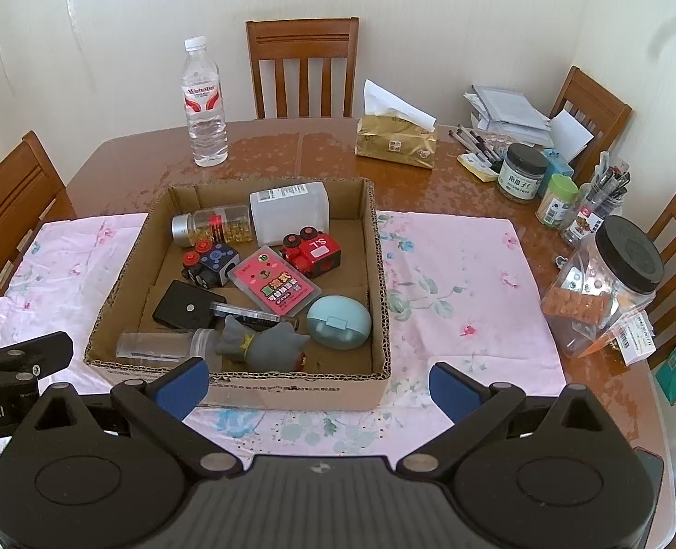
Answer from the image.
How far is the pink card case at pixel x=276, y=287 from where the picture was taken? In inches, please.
Depth: 13.1 in.

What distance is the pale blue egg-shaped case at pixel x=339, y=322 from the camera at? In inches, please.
Depth: 11.9 in.

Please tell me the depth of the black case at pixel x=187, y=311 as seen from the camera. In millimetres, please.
It's roughly 316 mm from the lens.

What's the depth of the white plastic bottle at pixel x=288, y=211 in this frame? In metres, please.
I'd estimate 0.360 m.

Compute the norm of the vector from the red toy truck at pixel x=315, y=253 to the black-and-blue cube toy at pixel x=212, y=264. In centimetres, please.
Around 10.7 cm, point to point.

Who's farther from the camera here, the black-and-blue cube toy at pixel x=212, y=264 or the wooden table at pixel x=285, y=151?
The wooden table is deeper.

